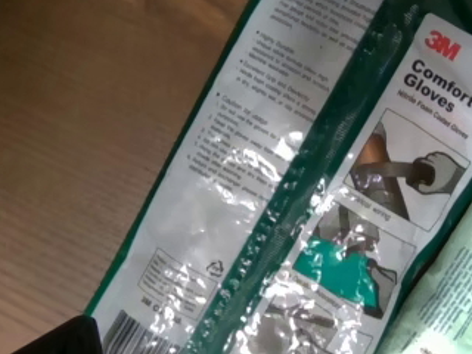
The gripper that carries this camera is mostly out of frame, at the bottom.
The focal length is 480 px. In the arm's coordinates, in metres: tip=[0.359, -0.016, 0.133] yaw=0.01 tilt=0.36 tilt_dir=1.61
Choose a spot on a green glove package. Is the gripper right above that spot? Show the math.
Green glove package: at (404, 34)
Spot straight below the gripper: (293, 220)
Gap right in the picture ≈ 0.048 m
Gap up in the picture ≈ 0.085 m
Picture right, in the arm's axes = (cos(yaw), sin(yaw)) = (cos(0.01), sin(0.01)) = (1.000, 0.010)
Picture up, in the arm's axes = (-sin(yaw), cos(yaw)) = (-0.010, 1.000)
Move = gap right · picture right + gap up · picture up = 0.048 · (1.000, 0.010) + 0.085 · (-0.010, 1.000) = (0.047, 0.085) m
Target = tip + move = (0.359, -0.016) + (0.047, 0.085) = (0.406, 0.069) m
Length of the move = √(0.047² + 0.085²) = 0.097 m
Lined up (within 0.02 m)? 0.097 ≥ 0.02, so no
